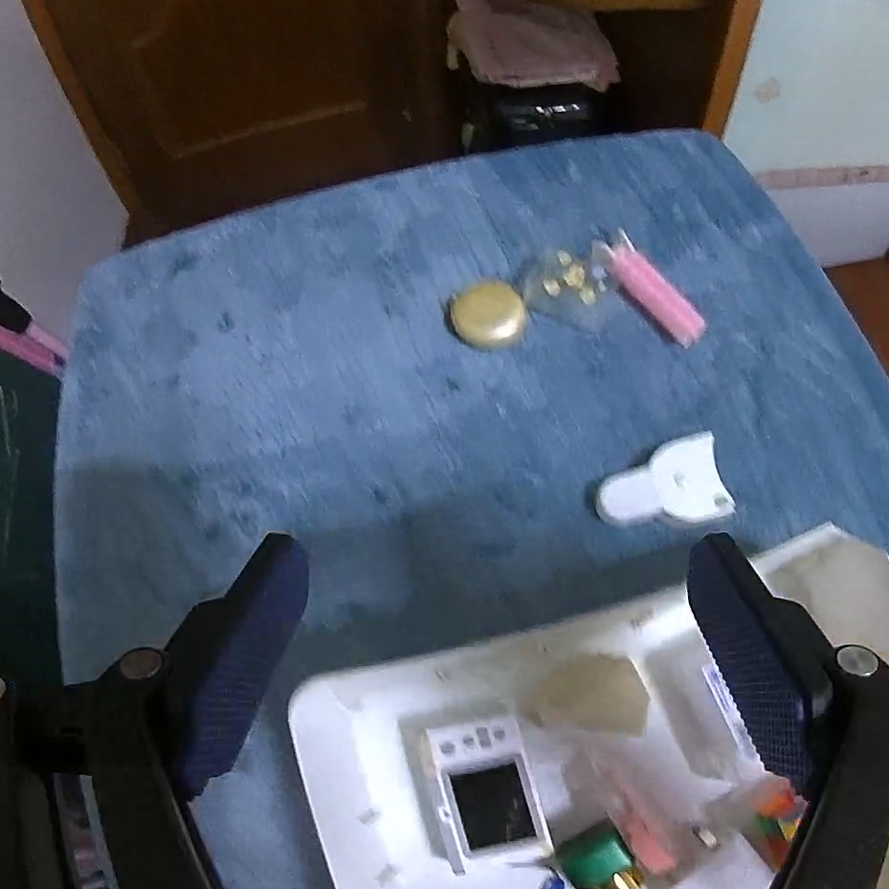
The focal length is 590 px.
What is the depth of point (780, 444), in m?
0.383
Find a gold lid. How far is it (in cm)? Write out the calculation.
Pixel: (487, 315)
Edge pixels: (455, 332), (522, 299)
Apparent span = √((522 − 455)² + (332 − 299)²) = 75 px
True span ≈ 5.4 cm
Depth = focal length × true span / apparent span = 590 × 5.4 / 75 = 42.5 cm
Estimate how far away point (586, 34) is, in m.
0.995
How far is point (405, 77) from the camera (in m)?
1.294
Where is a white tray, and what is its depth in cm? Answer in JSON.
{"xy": [375, 803], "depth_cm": 27.3}
